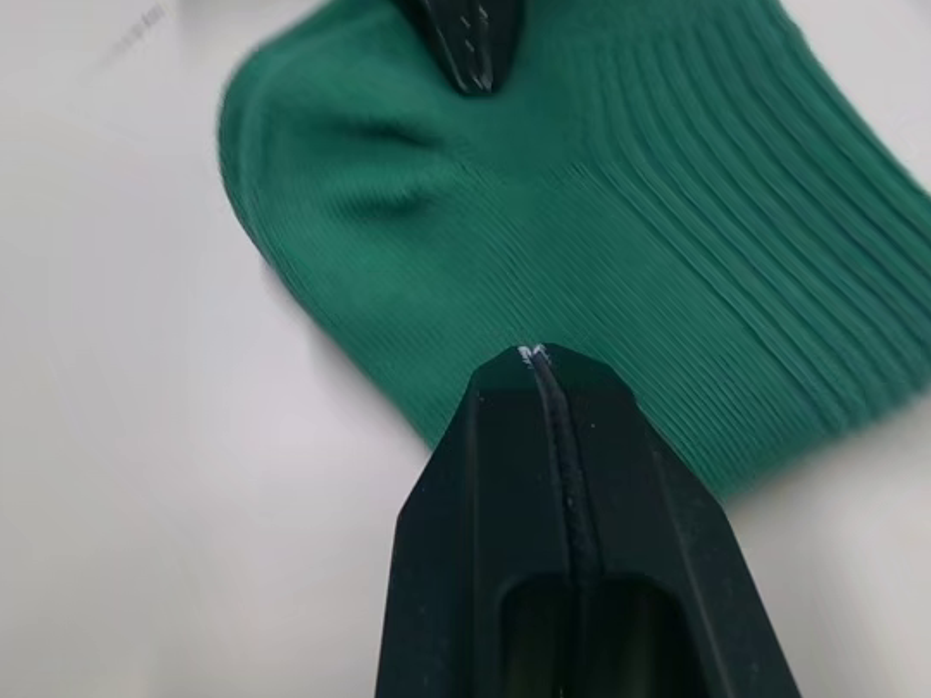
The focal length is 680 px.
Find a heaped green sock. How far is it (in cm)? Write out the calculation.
Position in the image: (669, 204)
Opposite edges: (374, 380), (811, 56)
Size in the image = sqrt((811 - 374)^2 + (380 - 56)^2) = 544 px
Physical size: about 9.2 cm
Distance from the camera = focal length * physical size / size in the image = 680 * 9.2 / 544 = 11.5 cm
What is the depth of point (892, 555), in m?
0.098
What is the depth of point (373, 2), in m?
0.127
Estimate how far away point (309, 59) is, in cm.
11.8
